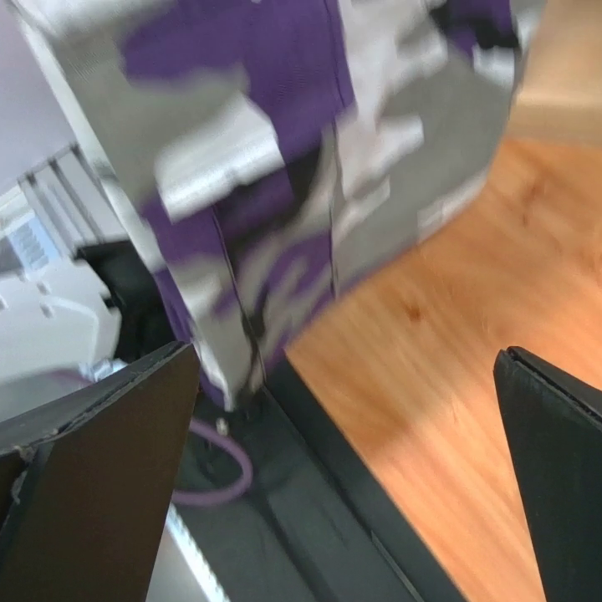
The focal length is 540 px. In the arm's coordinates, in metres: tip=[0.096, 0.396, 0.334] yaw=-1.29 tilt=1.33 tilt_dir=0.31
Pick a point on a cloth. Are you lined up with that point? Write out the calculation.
Cloth: pixel (288, 122)
Going straight down, the gripper lands at: (403, 488)
Error right in the picture: about -0.026 m
Error up in the picture: about 0.109 m
Picture right, in the arm's axes = (cos(yaw), sin(yaw)) = (cos(-1.29), sin(-1.29)) = (0.277, -0.961)
Picture up, in the arm's axes = (-sin(yaw), cos(yaw)) = (0.961, 0.277)
Move = error right * picture right + error up * picture up = -0.026 * (0.277, -0.961) + 0.109 * (0.961, 0.277) = (0.098, 0.055) m
Target = tip + move = (0.096, 0.396) + (0.098, 0.055) = (0.194, 0.451) m
Length of the move = sqrt(0.098^2 + 0.055^2) = 0.112 m
Lined up (within 0.02 m)? 0.112 >= 0.02, so no
